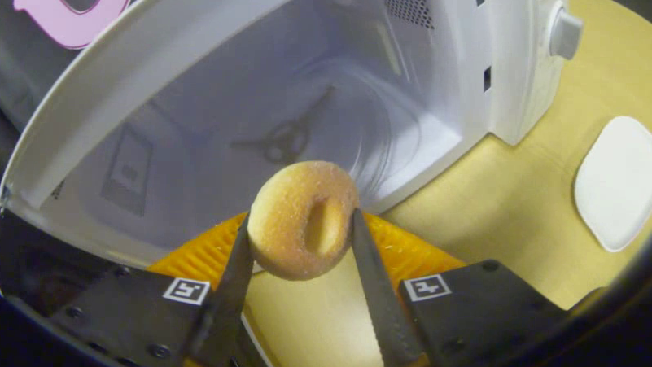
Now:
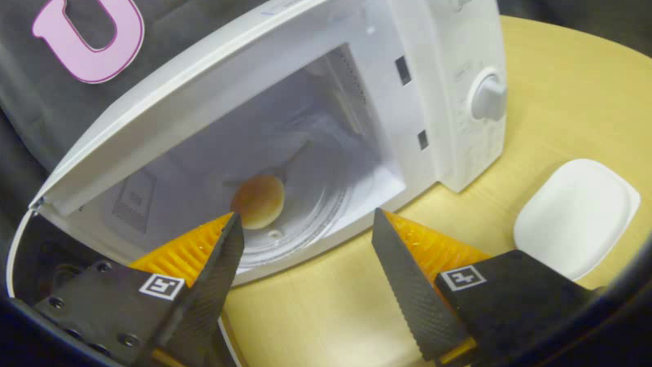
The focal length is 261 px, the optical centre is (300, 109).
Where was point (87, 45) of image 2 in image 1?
[71, 8]
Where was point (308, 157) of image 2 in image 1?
[335, 108]
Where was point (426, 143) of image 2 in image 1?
[489, 83]
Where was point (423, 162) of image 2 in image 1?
[483, 107]
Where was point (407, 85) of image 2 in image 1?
[480, 6]
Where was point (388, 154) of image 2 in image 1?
[446, 96]
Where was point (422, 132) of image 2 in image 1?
[488, 69]
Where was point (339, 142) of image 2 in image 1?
[372, 90]
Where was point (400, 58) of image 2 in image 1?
out of view
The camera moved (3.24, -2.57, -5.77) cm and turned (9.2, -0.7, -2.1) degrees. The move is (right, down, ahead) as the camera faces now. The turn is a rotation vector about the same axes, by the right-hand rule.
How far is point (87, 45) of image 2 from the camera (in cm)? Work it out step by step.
In image 1: (71, 8)
Lens distortion: too large to triangulate
Estimated depth ≈ 41.8 cm
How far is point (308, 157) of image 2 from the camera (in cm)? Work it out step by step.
In image 1: (335, 108)
Lens distortion: too large to triangulate
Estimated depth ≈ 34.4 cm
